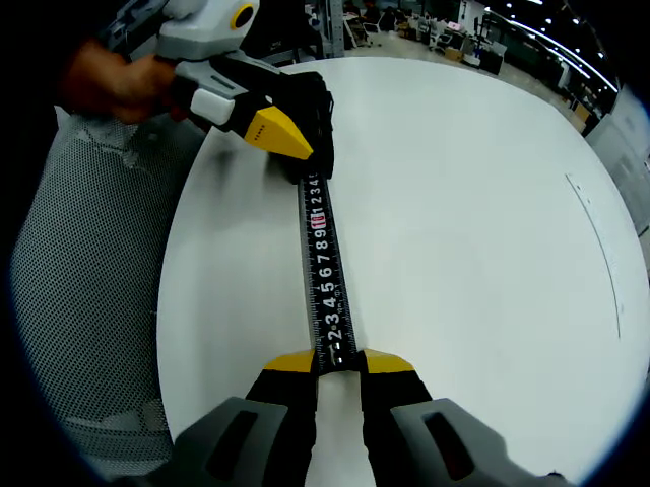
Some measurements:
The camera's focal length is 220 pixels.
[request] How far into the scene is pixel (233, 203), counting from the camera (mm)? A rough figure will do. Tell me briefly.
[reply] I'd estimate 187 mm.
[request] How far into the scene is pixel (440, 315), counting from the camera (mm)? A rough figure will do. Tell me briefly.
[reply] I'd estimate 133 mm.
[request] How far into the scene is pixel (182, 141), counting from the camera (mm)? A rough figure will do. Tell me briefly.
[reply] I'd estimate 222 mm.
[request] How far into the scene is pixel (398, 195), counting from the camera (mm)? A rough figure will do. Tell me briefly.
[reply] I'd estimate 177 mm.
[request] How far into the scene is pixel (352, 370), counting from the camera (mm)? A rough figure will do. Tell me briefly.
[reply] I'd estimate 109 mm.
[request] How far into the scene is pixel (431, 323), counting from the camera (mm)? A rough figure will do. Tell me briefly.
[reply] I'd estimate 131 mm.
